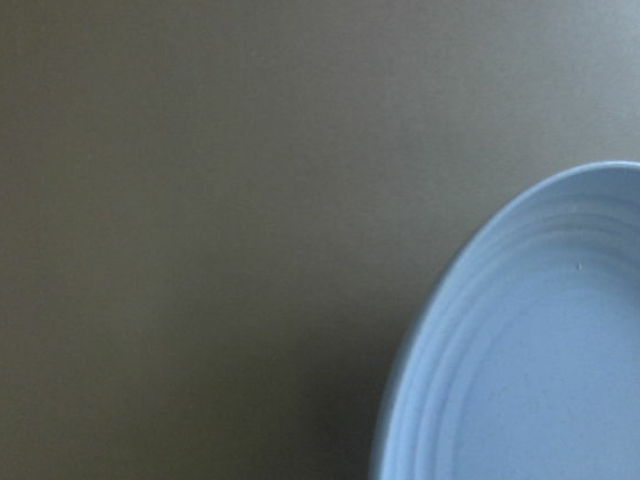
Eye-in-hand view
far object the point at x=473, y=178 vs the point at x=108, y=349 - the point at x=473, y=178
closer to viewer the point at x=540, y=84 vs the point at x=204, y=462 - the point at x=204, y=462
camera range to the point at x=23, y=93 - 0.208 m
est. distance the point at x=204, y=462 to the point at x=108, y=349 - 0.063 m
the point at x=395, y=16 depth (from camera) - 0.282 m
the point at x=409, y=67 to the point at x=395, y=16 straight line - 0.028 m
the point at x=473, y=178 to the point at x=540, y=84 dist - 0.082 m
